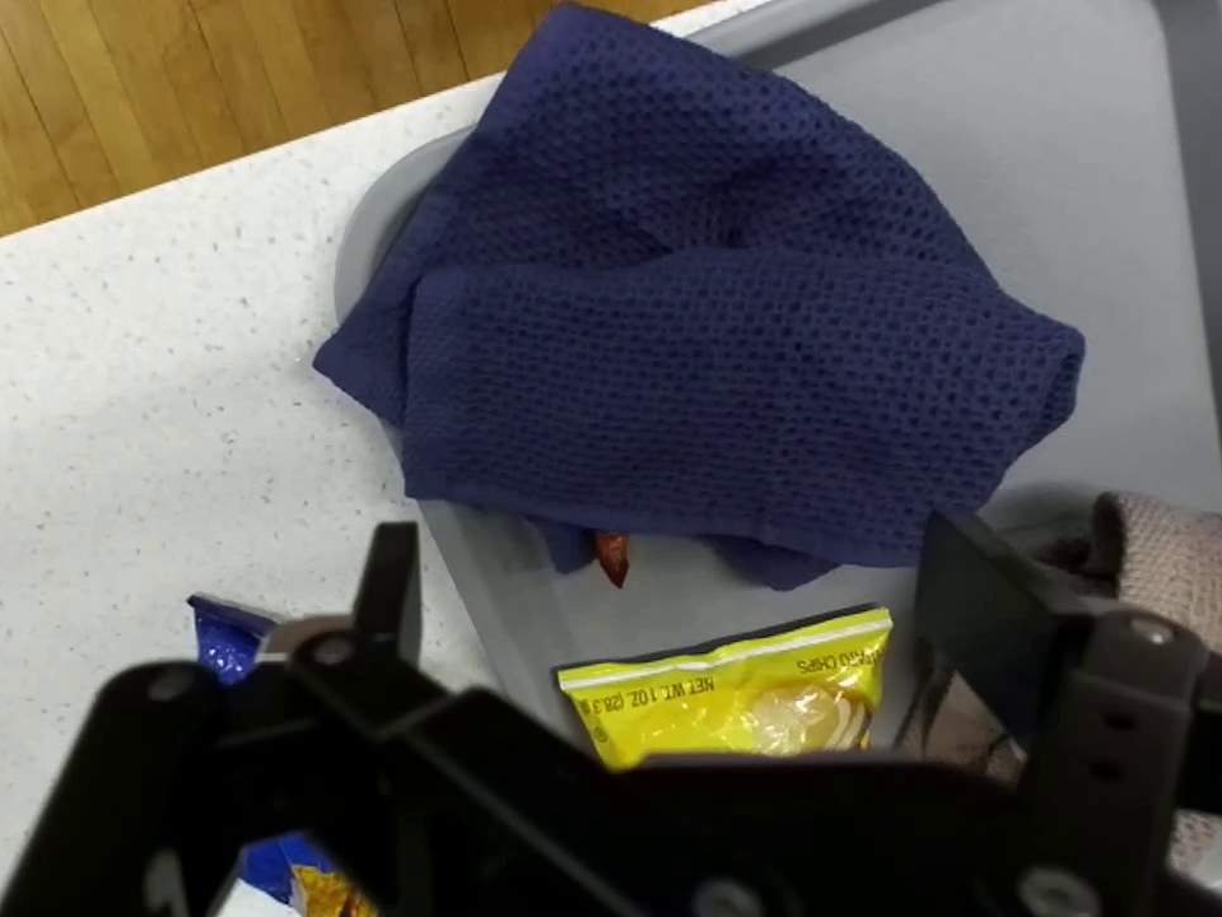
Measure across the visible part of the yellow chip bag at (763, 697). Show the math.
True span ≈ 11.5 cm
Edges: (590, 733), (880, 673)
Apparent span = √((880 - 590)² + (733 - 673)²) = 296 px
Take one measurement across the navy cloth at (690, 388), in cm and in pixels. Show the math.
True span ≈ 17.6 cm
Edges: (569, 568), (863, 131)
Apparent span = √((863 - 569)² + (568 - 131)²) = 527 px
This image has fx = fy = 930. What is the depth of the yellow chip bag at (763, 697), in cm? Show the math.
Distance = focal length × true span / apparent span = 930 × 11.5 / 296 = 36.1 cm
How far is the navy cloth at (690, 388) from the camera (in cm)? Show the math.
Distance = focal length × true span / apparent span = 930 × 17.6 / 527 = 31.1 cm
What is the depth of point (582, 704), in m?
0.377
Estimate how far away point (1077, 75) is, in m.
0.302
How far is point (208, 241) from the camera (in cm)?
33.7
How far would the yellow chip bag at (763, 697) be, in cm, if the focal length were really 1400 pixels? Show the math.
Distance = focal length × true span / apparent span = 1400 × 11.5 / 296 = 54.4 cm
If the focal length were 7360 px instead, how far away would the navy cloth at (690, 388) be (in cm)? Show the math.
Distance = focal length × true span / apparent span = 7360 × 17.6 / 527 = 245.8 cm
